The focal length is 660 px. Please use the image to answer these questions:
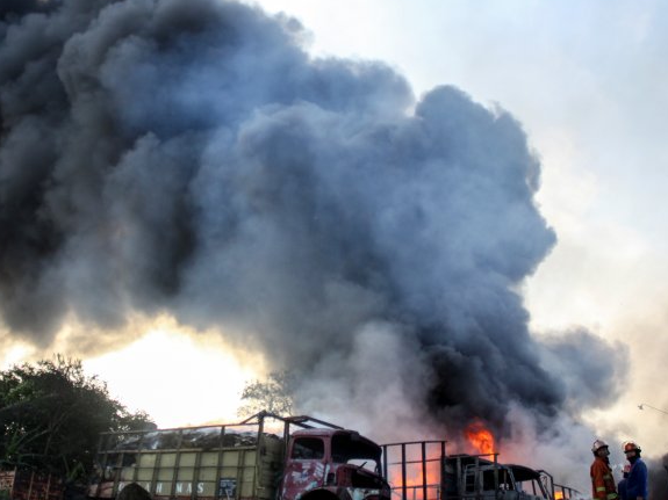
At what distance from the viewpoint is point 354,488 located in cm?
1238

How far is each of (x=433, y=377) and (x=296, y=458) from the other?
13055 millimetres

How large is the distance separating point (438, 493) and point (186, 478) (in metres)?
5.49

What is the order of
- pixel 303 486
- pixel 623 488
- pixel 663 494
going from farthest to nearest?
pixel 663 494, pixel 303 486, pixel 623 488

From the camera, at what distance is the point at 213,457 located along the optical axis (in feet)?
45.8

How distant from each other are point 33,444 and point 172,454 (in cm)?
1193

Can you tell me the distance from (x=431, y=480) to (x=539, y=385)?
13.4 meters

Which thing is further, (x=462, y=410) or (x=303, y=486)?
(x=462, y=410)

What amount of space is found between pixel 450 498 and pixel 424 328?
1398cm

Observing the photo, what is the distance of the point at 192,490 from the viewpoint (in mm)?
13900

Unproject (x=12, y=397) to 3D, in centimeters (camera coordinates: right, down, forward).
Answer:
(-1375, 631, 2737)

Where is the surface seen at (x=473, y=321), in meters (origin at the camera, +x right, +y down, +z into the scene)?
(5.79, 3.00, 27.70)

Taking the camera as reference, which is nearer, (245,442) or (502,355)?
(245,442)

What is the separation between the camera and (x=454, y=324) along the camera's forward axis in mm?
27656

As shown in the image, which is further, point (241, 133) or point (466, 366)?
point (241, 133)

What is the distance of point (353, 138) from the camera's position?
32.8m

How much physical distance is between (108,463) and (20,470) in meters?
8.10

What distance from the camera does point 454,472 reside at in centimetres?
1478

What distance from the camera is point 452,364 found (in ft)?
85.2

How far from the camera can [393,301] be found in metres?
29.1

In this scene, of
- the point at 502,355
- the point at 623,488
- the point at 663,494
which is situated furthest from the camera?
the point at 502,355

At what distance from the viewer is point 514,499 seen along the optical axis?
13.8 metres

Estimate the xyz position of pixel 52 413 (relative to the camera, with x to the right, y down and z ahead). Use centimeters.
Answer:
(-1082, 630, 2473)
